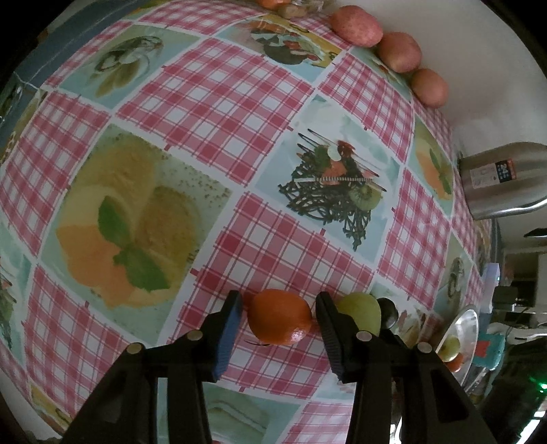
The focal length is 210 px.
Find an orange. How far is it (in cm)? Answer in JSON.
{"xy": [278, 315], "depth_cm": 10.5}
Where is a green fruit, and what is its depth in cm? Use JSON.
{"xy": [361, 306], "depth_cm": 12.9}
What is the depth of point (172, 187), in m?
0.119
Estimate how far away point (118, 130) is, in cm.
10.4
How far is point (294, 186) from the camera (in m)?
0.146
